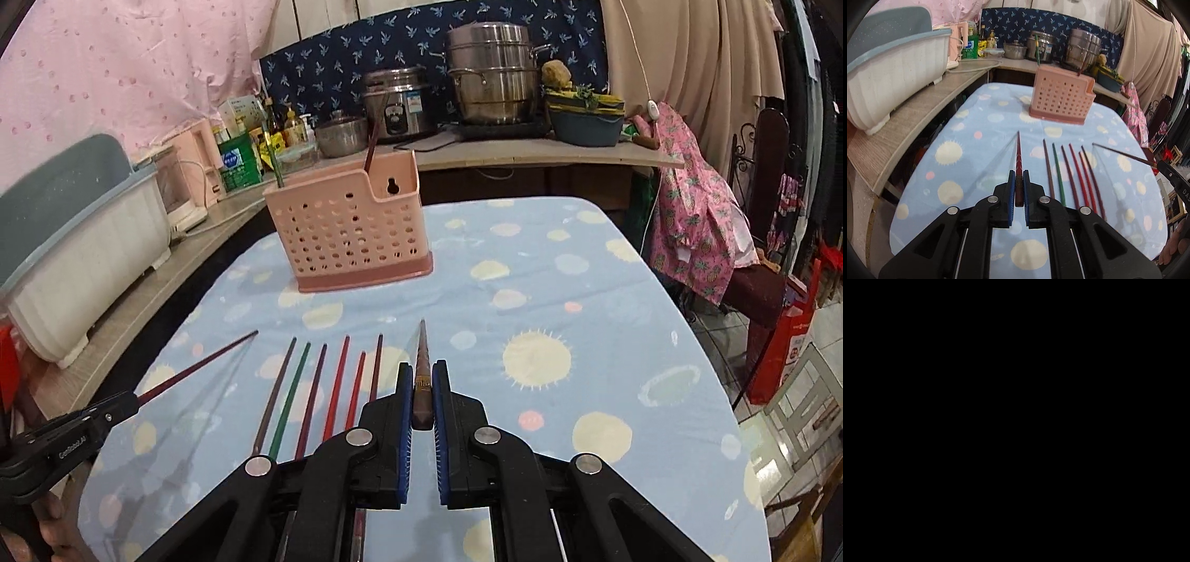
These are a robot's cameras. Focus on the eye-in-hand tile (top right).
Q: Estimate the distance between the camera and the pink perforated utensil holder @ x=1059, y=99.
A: approximately 33.6 cm
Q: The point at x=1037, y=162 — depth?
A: approximately 26.3 cm
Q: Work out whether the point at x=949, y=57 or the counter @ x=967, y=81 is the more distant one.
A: the point at x=949, y=57
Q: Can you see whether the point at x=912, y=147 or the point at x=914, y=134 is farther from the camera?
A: the point at x=912, y=147
